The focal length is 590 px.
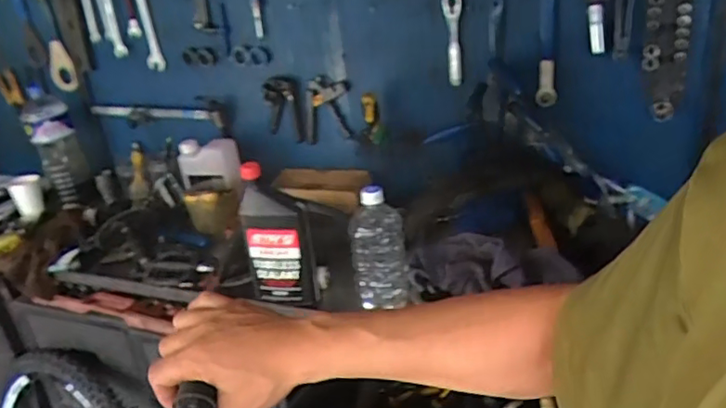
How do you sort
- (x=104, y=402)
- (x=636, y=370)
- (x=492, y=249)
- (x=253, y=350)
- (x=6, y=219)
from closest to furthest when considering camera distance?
1. (x=636, y=370)
2. (x=253, y=350)
3. (x=492, y=249)
4. (x=104, y=402)
5. (x=6, y=219)

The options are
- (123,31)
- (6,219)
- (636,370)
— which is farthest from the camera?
(6,219)

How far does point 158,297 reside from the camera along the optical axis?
1.11 metres

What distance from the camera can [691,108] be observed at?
0.97m

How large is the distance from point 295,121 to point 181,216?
12.43 inches

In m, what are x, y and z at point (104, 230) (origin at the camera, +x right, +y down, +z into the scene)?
(-0.510, 0.052, 1.155)

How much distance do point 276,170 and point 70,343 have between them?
0.60 meters

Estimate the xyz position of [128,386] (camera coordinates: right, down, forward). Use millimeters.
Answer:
(-514, 400, 1283)

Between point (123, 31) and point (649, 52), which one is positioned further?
point (123, 31)

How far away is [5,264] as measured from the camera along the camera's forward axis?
3.966ft

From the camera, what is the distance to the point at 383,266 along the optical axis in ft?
3.08

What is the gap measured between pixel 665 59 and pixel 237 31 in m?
0.81

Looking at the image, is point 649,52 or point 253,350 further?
point 649,52

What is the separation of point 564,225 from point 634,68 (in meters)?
0.29

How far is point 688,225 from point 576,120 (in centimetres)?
84.5

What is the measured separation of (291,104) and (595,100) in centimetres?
60.9

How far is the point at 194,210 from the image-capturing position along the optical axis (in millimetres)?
1236

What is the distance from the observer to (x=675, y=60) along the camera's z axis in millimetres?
947

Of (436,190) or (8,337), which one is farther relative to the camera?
(8,337)

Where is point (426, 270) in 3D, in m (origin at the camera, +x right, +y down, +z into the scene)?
(0.097, 0.101, 0.889)

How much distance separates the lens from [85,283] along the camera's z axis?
1.16 metres

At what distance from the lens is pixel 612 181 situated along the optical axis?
41.82 inches

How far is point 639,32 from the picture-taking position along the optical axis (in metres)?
0.94
